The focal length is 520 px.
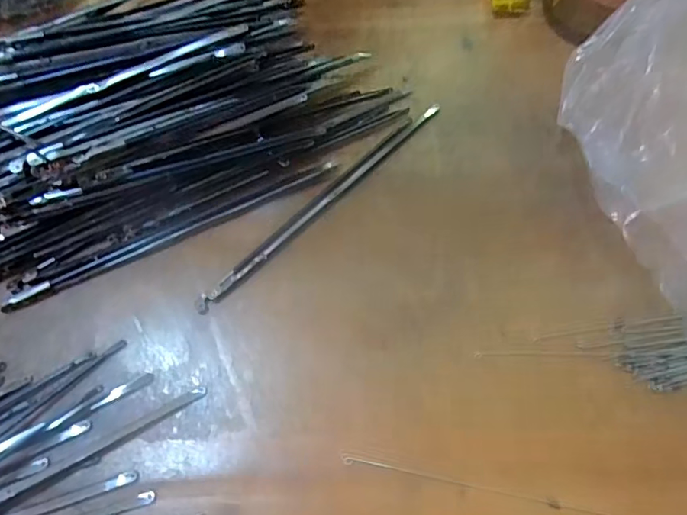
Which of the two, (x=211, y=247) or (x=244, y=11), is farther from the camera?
(x=244, y=11)

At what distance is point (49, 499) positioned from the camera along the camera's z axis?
22.8 cm

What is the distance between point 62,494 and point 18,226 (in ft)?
0.46

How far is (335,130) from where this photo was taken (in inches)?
12.35

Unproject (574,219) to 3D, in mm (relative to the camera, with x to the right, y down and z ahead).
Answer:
(129, -21, 300)

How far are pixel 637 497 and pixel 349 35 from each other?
0.31m

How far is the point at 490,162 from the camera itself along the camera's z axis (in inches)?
12.28

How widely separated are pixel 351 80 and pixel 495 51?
101 millimetres

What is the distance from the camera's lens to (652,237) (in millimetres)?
258

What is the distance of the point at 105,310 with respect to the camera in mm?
268

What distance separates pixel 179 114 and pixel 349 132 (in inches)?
3.92

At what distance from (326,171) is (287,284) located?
0.07m

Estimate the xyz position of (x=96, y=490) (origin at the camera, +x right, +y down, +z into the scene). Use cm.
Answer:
(-11.3, 10.7, 23.2)

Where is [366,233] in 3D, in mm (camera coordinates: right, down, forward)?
(13, -14, 292)

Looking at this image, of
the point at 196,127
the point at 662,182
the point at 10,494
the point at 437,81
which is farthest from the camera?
the point at 437,81

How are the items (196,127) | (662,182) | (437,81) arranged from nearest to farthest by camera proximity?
(662,182) → (196,127) → (437,81)

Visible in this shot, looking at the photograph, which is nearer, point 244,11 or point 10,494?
point 10,494

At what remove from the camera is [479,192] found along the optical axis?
0.30 m

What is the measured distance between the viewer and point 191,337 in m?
0.26

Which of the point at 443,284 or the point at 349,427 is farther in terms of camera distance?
the point at 443,284

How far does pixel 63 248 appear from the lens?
274mm

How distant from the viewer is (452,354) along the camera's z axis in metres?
0.27

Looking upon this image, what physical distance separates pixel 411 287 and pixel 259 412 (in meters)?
0.10
